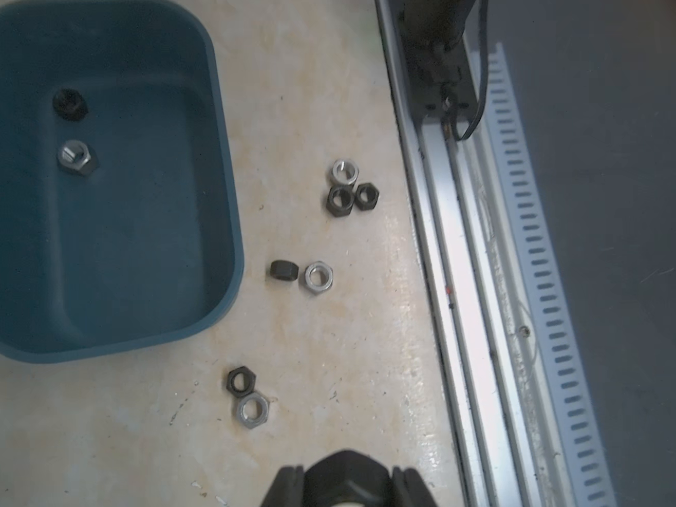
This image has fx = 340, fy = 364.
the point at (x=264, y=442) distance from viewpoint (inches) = 10.2
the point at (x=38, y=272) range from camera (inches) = 10.1
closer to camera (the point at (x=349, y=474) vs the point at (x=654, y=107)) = point at (x=349, y=474)
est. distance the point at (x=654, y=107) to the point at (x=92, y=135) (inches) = 22.8
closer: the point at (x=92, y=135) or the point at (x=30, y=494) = point at (x=30, y=494)
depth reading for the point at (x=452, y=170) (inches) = 13.8
